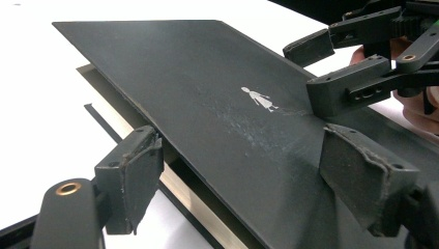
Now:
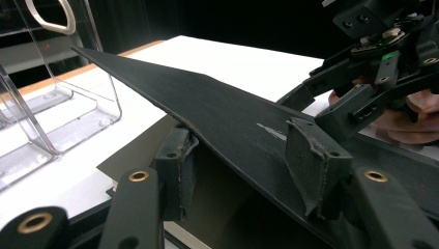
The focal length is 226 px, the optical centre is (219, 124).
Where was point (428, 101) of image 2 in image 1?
out of view
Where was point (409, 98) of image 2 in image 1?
moved
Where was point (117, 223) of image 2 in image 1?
on the gripper
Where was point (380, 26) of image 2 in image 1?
out of view
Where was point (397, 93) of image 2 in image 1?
moved
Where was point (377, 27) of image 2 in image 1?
out of view
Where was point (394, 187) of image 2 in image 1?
on the gripper
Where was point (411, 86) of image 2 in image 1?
moved
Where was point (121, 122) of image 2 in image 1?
hidden
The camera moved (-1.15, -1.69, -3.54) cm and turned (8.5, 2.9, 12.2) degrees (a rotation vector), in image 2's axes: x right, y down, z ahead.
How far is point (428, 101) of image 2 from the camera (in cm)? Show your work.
In image 1: out of view, so can't triangulate
Depth by eye ≈ 20.1 cm
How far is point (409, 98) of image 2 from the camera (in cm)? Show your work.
In image 1: it moved, so can't triangulate
Depth by eye ≈ 20.5 cm
